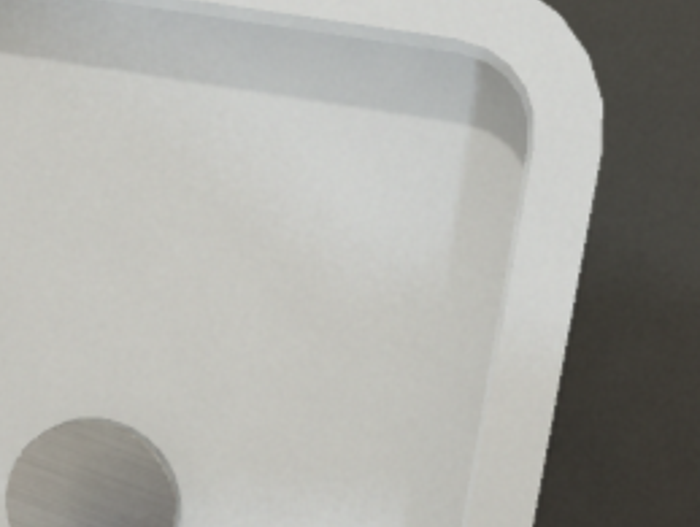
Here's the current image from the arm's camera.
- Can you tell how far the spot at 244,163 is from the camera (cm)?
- Roughly 11.3 cm.
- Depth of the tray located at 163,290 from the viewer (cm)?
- I'd estimate 11.6 cm.
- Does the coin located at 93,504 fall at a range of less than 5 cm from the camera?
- No
